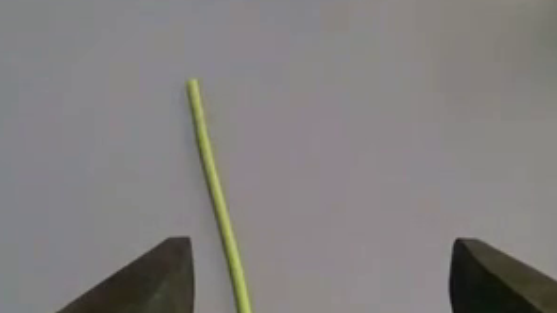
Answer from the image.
**what is distance of pixel (79, 14) to the camera
Measure in inches. Round it. Number only.**
12

**What's the distance to pixel (93, 127) from the camera position, in inches? Round it. Number only.**
11

**closest to cam between pixel (17, 219) and pixel (147, 32)?**
pixel (17, 219)

**I want to know how far pixel (79, 14) is from pixel (93, 127). Measure in inches. Round it. Number only.**
3

**What's the distance between pixel (17, 219) and pixel (495, 234), in inches? Round it. Number only.**
8

**Report the depth value at pixel (407, 142). Measure in inches. Round it. Number only.**
12

**How far from the camera would you say pixel (495, 181) is, in inches? Round it. Number only.**
12

**Guess how far pixel (495, 234) is from the lens. Measure in inches. Round it. Number only.**
11

